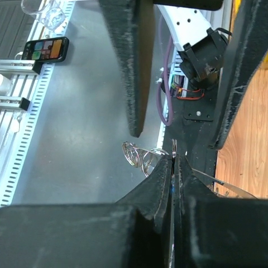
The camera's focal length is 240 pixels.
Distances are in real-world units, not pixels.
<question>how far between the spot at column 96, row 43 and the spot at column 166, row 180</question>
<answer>64.7 cm.</answer>
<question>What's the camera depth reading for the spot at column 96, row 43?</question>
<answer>67.9 cm.</answer>
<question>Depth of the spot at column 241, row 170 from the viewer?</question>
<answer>45.0 cm.</answer>
